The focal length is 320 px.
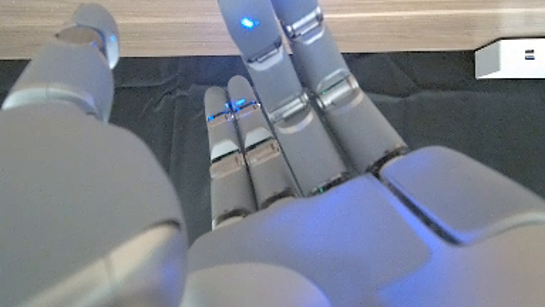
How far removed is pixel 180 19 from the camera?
0.386 m

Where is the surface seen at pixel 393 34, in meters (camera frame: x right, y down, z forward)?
(0.171, -0.155, 0.439)

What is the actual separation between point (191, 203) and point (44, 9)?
1.081 ft

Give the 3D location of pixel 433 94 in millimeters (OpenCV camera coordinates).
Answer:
(268, -92, 526)

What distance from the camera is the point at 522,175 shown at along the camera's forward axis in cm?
50.8

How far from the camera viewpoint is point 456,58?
524 mm

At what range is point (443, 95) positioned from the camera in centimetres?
52.5

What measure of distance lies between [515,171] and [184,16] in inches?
21.32

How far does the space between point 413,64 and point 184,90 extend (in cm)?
39.8

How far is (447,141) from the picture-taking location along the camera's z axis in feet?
1.710

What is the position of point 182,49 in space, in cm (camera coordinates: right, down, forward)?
(-14.7, -15.9, 51.2)

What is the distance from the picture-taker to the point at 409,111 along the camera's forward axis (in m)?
0.529

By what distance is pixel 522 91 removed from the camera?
20.09 inches

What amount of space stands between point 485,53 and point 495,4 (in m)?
0.169

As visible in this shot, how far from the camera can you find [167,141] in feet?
1.842

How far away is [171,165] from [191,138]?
0.055 metres

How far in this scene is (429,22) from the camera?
15.32 inches

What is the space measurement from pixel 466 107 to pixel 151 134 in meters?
0.536
